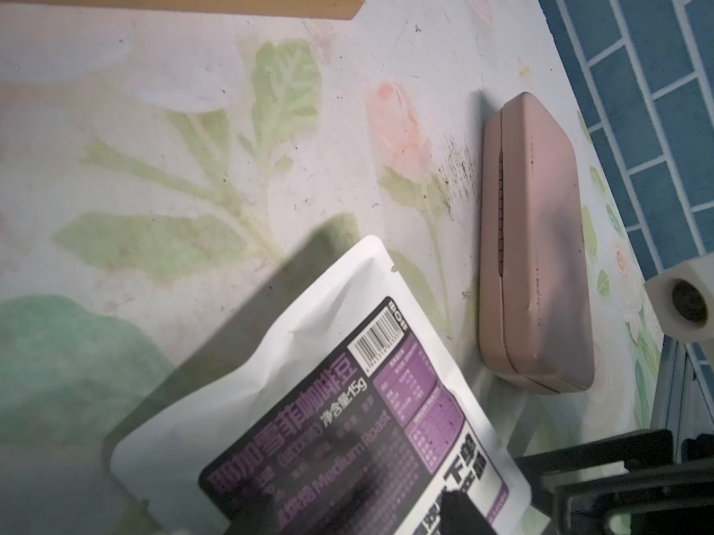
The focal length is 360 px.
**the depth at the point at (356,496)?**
101 mm

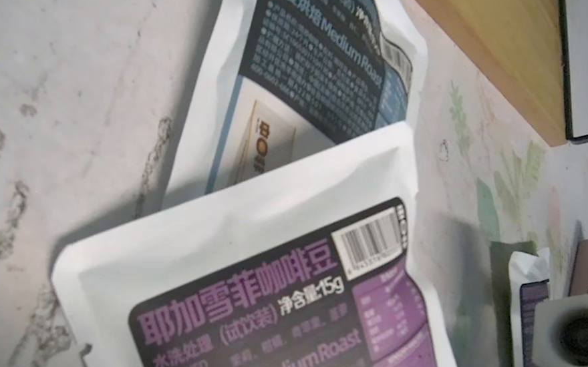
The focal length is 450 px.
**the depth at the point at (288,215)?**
113 mm

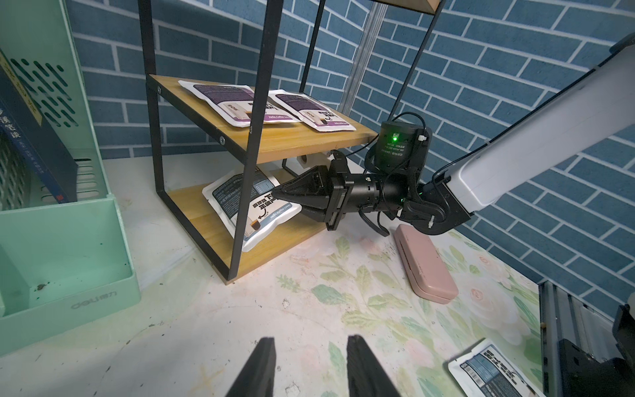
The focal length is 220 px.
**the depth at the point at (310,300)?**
305 mm

